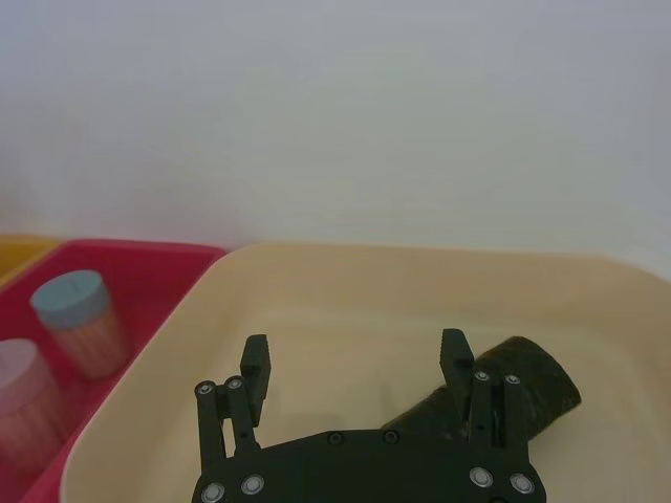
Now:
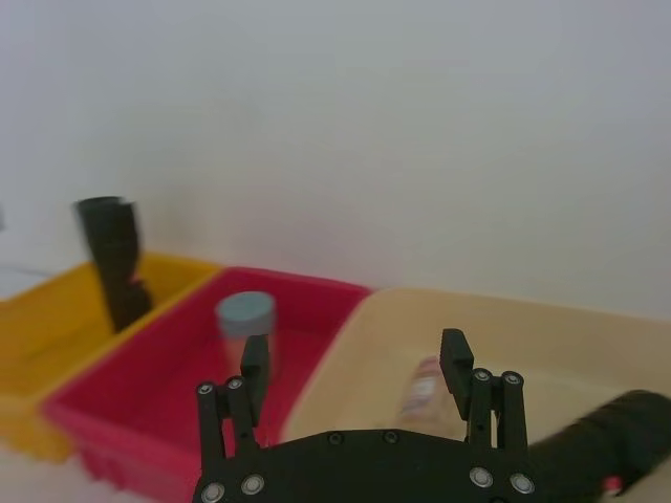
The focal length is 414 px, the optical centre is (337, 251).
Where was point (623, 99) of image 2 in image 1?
out of view
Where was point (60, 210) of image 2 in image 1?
out of view
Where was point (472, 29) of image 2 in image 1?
out of view
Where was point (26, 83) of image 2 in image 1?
out of view
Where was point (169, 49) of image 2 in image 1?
out of view
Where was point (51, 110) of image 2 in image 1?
out of view
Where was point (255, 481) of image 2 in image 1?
on the gripper
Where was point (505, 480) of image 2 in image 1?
on the gripper
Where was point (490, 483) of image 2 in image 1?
on the gripper
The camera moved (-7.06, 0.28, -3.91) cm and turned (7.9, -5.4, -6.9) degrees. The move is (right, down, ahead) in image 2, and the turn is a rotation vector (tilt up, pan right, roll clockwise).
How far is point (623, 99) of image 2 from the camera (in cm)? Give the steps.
In image 1: out of view, so can't triangulate
Depth by eye ≈ 28.9 cm
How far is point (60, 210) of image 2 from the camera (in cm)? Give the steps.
In image 1: out of view, so can't triangulate
Depth by eye ≈ 56.6 cm
